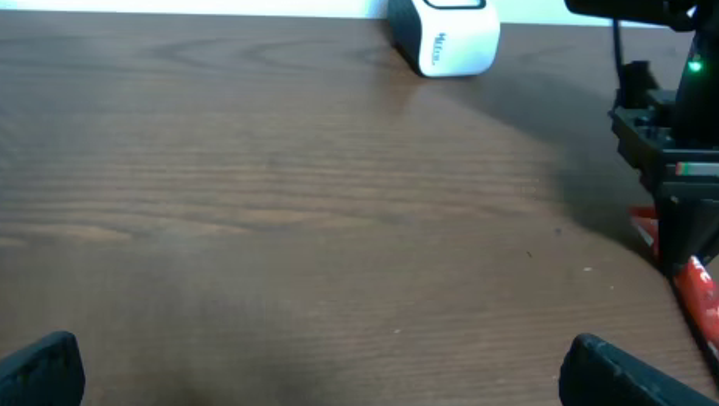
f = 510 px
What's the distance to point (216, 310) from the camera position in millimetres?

roughly 276 millimeters

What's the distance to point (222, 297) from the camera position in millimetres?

roughly 283 millimeters

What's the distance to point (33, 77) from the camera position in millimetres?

roughly 415 millimeters

